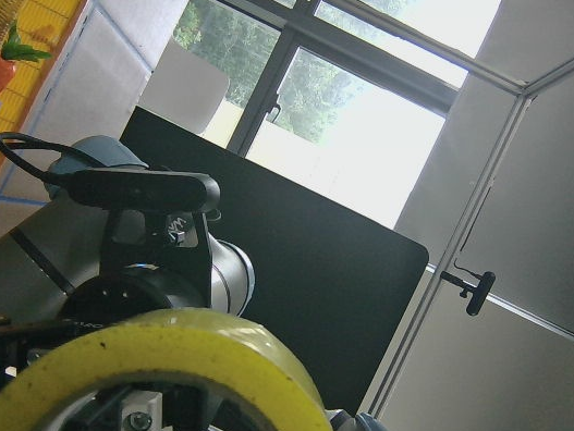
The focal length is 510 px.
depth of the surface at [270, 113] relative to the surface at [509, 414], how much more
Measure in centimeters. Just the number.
40
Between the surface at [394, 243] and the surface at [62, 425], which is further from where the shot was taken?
surface at [394, 243]
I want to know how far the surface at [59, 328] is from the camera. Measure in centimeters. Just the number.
25
